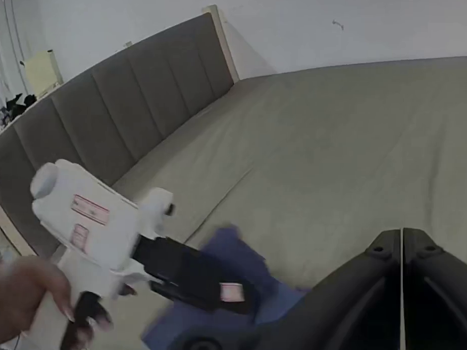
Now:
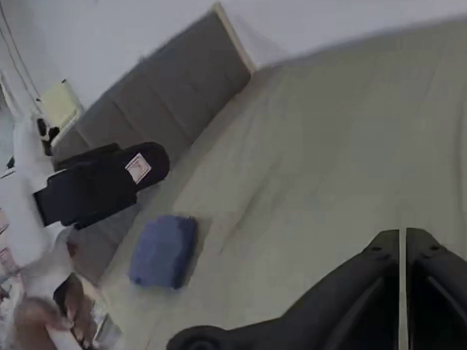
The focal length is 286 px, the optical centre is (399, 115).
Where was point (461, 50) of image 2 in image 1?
[446, 89]
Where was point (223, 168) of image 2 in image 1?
[191, 169]
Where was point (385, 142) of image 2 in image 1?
[360, 168]
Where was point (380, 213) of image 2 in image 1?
[348, 236]
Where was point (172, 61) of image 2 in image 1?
[159, 53]
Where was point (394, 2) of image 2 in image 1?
[386, 35]
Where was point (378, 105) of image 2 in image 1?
[358, 131]
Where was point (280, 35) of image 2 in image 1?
[269, 49]
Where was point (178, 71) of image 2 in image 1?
[163, 64]
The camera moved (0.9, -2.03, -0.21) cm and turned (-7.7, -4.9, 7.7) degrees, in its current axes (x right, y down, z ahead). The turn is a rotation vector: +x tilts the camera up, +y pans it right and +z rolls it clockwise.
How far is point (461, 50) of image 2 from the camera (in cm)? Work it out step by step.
Same point in image 1: (446, 89)
Lens distortion: small
Without the rotation = (446, 89) rotated by (7.7, 4.9, -7.7) degrees = (466, 41)
Parallax in y = 41 - 50 = -9 px, too small to triangulate
Depth by eye ≈ 76.2 cm
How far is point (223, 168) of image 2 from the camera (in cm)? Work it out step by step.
Same point in image 1: (191, 169)
Lens distortion: too large to triangulate
Depth by eye ≈ 67.3 cm
